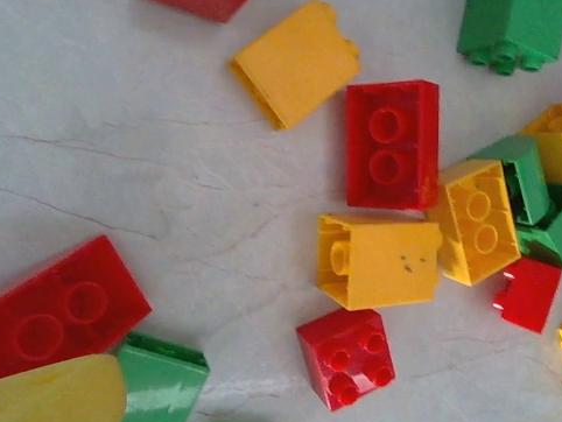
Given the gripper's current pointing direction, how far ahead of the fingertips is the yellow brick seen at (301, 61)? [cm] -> 10.1cm or so.
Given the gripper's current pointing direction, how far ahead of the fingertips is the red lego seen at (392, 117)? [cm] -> 10.4cm or so.
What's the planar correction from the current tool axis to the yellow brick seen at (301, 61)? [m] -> Shift 0.017m left and 0.047m up.
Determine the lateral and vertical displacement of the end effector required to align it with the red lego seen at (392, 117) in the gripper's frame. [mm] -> The gripper should go 16mm right and 26mm up.
